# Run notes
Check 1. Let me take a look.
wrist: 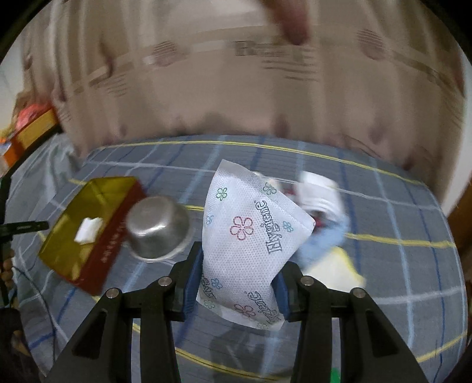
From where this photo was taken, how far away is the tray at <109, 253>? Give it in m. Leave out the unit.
0.233

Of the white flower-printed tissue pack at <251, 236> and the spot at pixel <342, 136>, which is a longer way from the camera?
spot at pixel <342, 136>

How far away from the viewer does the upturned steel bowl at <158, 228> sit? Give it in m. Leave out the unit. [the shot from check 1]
0.241

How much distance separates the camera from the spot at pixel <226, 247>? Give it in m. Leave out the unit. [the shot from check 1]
0.098

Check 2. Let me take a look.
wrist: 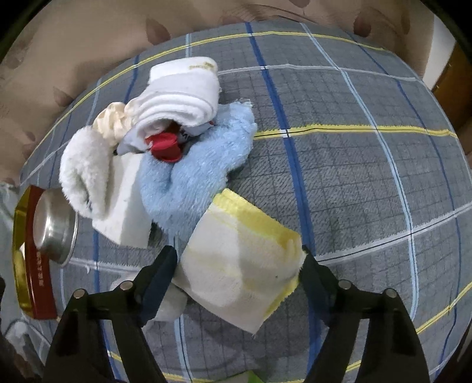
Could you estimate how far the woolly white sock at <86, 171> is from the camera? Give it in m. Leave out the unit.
0.094

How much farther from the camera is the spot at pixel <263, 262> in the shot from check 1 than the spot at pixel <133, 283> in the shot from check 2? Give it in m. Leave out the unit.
0.022

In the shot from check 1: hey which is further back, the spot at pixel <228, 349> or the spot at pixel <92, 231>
spot at pixel <92, 231>

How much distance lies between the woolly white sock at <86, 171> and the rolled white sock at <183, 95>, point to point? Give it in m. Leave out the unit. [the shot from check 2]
0.084

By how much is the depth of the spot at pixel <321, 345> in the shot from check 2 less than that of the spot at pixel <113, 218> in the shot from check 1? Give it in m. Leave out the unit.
0.154

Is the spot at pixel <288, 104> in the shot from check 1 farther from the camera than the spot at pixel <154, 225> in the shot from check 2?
yes

